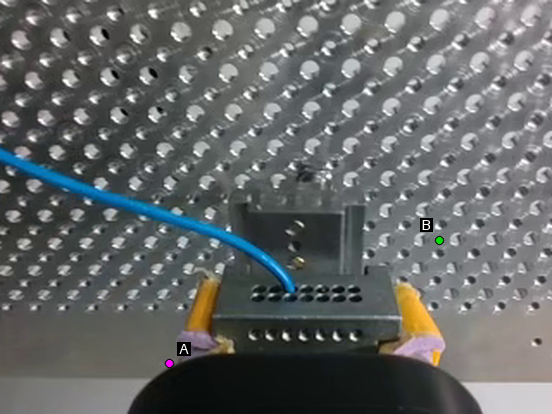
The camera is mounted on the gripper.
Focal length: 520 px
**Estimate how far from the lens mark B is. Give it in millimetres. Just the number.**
293

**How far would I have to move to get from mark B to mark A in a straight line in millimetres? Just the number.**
204

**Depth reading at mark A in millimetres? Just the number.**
367

